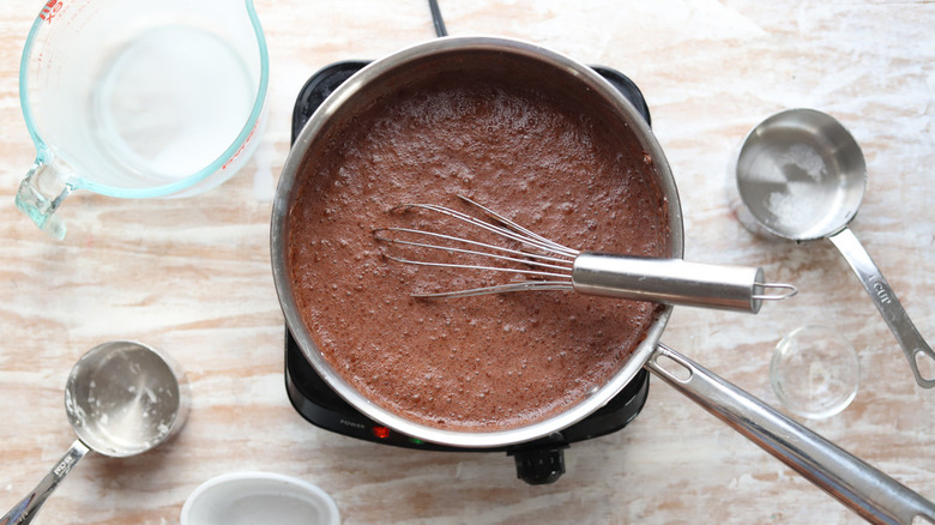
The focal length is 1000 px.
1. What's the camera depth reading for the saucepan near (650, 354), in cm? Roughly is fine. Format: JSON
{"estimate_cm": 51}
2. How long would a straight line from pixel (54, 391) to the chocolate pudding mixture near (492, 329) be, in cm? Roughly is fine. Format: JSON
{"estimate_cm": 29}
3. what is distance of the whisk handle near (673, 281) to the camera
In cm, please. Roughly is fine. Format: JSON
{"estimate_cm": 47}
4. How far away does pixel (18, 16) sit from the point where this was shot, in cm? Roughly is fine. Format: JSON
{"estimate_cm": 62}
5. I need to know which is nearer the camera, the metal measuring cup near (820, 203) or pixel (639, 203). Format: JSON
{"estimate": "pixel (639, 203)"}
